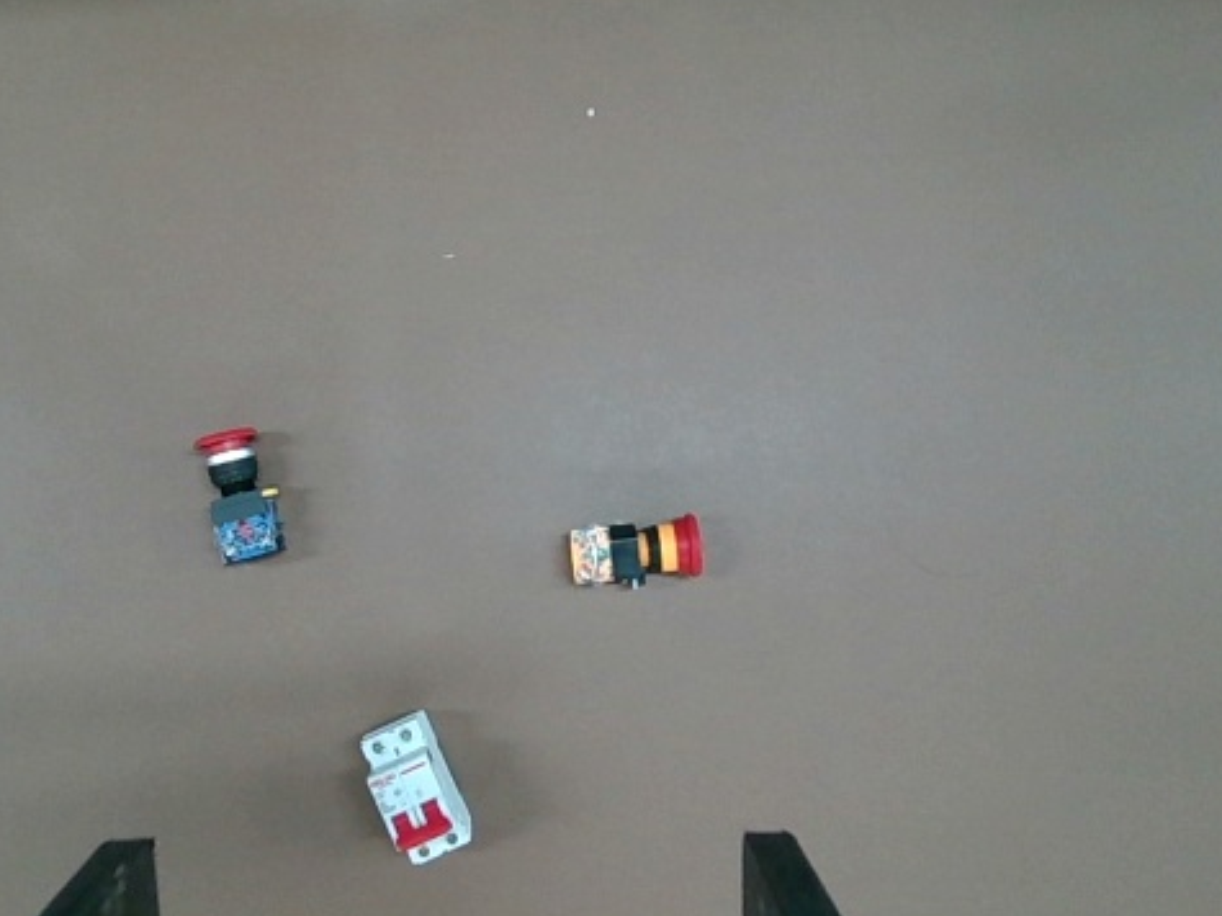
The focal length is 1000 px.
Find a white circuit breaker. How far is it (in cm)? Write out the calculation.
Position in the image: (415, 793)
Edges: (387, 723), (441, 854)
Apparent span = √((441 - 387)² + (854 - 723)²) = 142 px
Real span ≈ 7.8 cm
Depth = focal length × real span / apparent span = 1000 × 7.8 / 142 = 54.9 cm
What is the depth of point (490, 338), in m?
0.62
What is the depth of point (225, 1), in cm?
63.1
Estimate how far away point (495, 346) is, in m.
0.62
